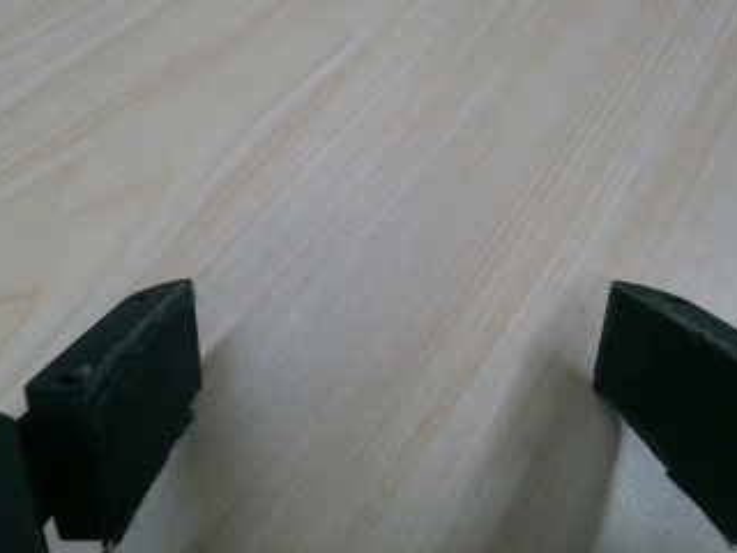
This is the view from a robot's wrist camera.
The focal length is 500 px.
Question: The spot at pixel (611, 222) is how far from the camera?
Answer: about 12.3 centimeters

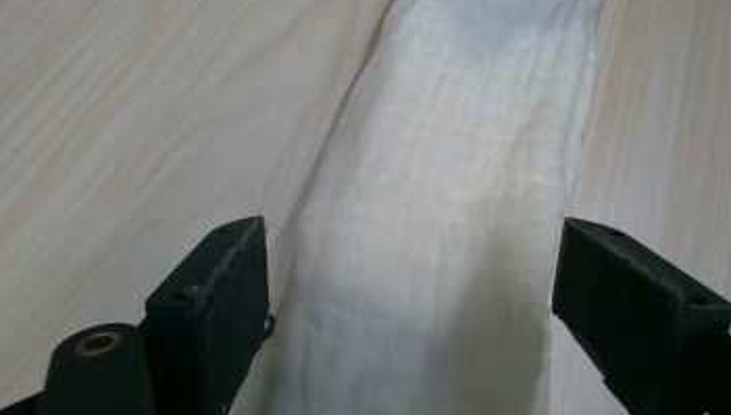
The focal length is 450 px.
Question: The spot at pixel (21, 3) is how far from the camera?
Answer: about 16.3 centimeters

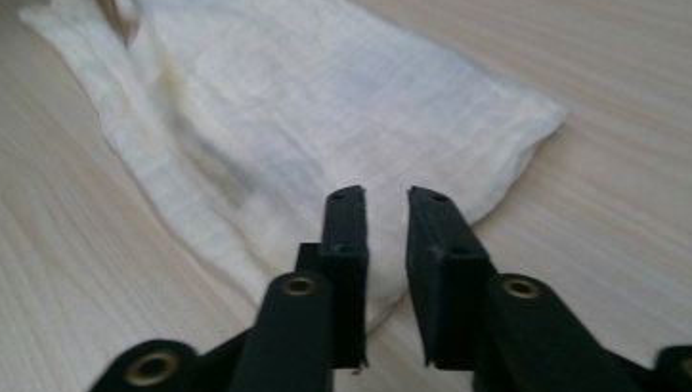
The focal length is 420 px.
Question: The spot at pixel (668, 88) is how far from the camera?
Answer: about 17.5 centimeters

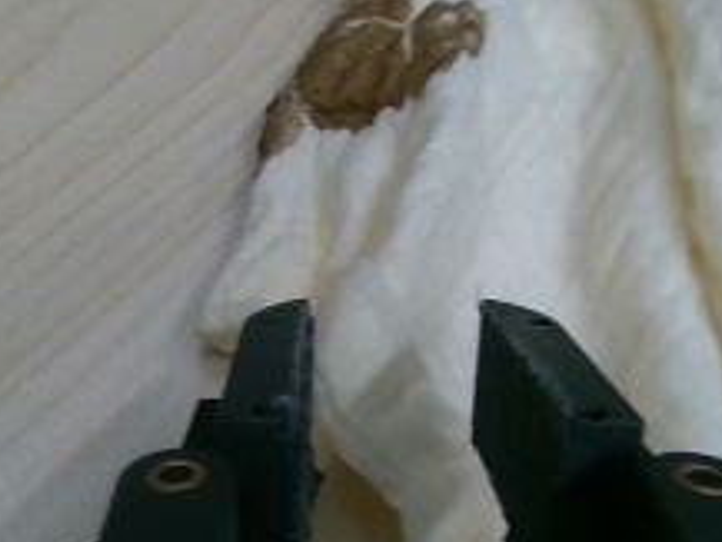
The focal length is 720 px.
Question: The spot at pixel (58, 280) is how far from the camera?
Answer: about 13.8 centimeters

